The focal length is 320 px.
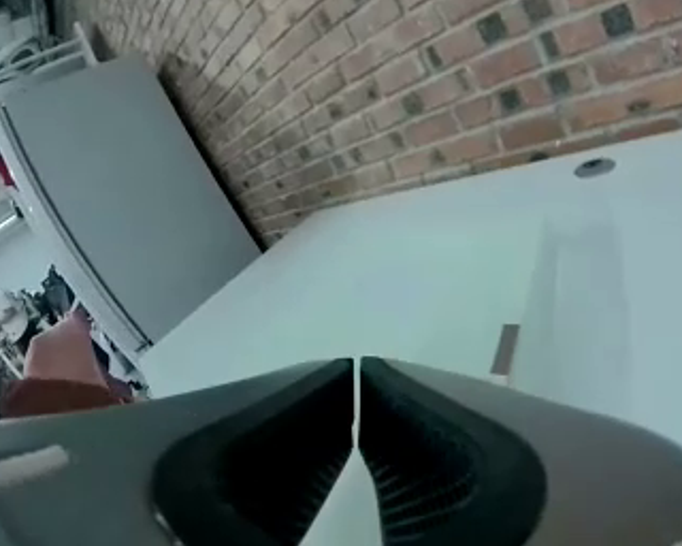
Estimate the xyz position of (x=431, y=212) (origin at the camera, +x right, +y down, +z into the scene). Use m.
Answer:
(0.159, -0.104, 0.546)

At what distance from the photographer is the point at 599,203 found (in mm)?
308

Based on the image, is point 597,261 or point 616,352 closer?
point 616,352

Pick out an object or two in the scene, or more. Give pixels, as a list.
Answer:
- slit (335, 538)

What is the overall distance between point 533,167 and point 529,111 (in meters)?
0.094

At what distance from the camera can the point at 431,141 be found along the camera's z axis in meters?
0.581

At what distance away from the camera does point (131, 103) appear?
86.9 centimetres

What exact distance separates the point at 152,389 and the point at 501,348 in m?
0.550

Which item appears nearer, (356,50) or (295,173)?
(356,50)

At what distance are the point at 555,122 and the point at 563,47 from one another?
0.121 meters

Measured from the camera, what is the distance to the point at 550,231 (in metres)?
0.330

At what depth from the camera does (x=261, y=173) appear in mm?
1011

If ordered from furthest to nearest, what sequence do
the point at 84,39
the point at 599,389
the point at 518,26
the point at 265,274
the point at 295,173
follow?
the point at 84,39 > the point at 295,173 > the point at 265,274 > the point at 518,26 > the point at 599,389

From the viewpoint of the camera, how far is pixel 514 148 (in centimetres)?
49.0

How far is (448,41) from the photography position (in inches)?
16.87

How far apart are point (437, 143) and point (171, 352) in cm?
66.8

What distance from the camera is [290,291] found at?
1.922 ft

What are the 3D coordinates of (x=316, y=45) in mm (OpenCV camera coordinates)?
(-60, -476, 577)
